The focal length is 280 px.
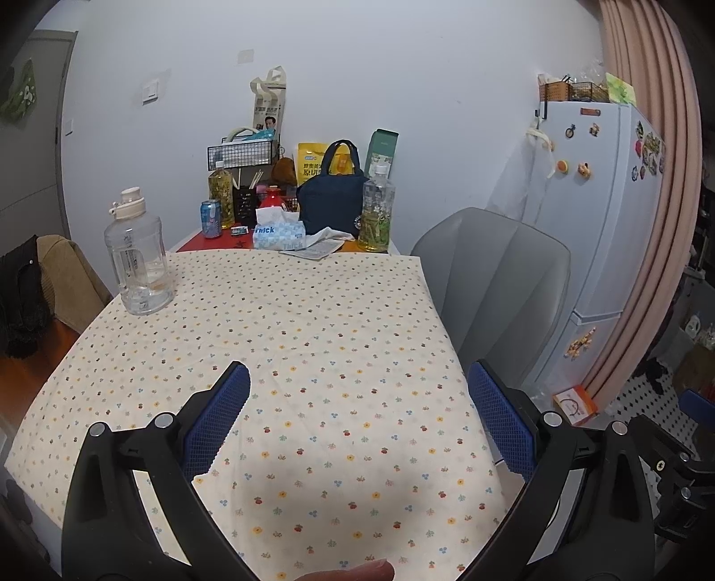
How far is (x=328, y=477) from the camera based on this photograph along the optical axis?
0.224 metres

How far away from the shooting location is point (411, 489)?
8.51 inches

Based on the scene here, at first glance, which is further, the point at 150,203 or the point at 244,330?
the point at 150,203

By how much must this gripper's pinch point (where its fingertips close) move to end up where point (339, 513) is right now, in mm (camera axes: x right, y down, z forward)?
(-16, 176, 60)

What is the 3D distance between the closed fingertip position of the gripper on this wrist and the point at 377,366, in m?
0.258

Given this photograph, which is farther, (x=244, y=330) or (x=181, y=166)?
(x=181, y=166)

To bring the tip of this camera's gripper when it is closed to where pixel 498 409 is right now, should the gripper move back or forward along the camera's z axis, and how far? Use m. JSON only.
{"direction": "back", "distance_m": 0.049}

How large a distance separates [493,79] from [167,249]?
1707 millimetres

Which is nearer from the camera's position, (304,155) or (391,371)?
(391,371)

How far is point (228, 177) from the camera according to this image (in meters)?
0.801

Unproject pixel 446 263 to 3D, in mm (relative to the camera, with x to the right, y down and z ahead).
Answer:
(258, -66, 769)

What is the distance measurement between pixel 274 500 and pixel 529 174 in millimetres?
1416

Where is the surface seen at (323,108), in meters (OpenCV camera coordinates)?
(-0.131, -0.694, 0.910)

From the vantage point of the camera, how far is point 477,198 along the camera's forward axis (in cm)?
113.4

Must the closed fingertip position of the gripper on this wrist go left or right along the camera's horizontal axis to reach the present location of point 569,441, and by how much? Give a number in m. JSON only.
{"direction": "right", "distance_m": 0.061}

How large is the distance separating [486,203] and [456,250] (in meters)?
0.577

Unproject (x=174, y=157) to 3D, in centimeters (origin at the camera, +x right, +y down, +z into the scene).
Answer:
(-79.9, -56.3, 91.0)

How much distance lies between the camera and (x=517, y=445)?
6.5cm

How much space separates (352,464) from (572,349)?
113.6 cm

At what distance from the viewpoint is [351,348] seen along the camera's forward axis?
0.402m

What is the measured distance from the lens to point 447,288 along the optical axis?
77.8 cm

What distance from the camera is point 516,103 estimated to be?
900mm

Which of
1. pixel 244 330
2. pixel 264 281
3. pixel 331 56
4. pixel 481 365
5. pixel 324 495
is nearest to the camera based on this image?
pixel 481 365

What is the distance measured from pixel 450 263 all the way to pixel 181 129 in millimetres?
1195

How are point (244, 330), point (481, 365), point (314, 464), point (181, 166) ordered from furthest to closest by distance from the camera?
1. point (181, 166)
2. point (244, 330)
3. point (314, 464)
4. point (481, 365)

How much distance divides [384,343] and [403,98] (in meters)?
0.985

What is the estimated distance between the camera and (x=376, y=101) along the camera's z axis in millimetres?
911
